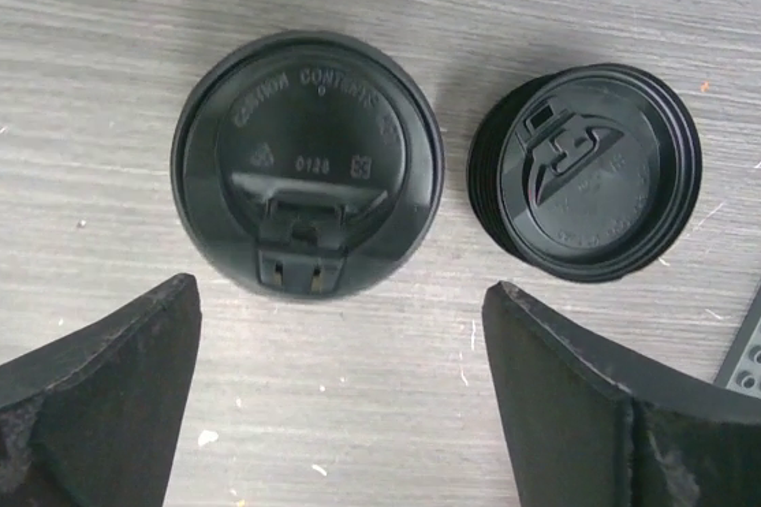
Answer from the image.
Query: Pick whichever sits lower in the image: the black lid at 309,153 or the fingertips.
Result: The fingertips.
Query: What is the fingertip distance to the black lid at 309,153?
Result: 2.0 inches.
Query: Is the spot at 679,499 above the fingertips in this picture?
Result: No.
